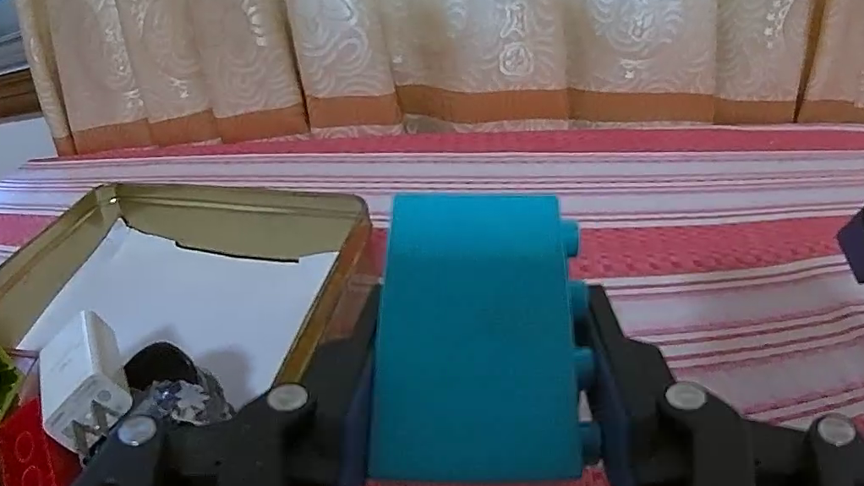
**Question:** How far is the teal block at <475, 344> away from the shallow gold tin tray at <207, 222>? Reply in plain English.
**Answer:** The teal block at <475, 344> and the shallow gold tin tray at <207, 222> are 0.246 m apart.

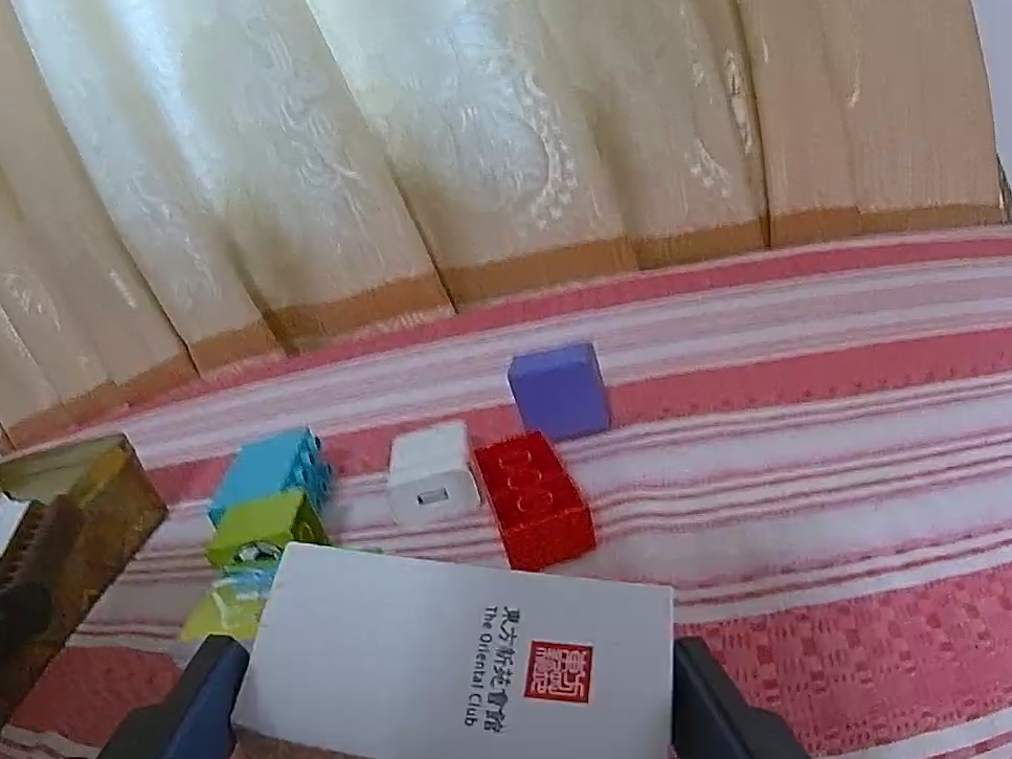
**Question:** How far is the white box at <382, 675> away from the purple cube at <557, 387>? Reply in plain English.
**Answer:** The white box at <382, 675> and the purple cube at <557, 387> are 0.200 m apart.

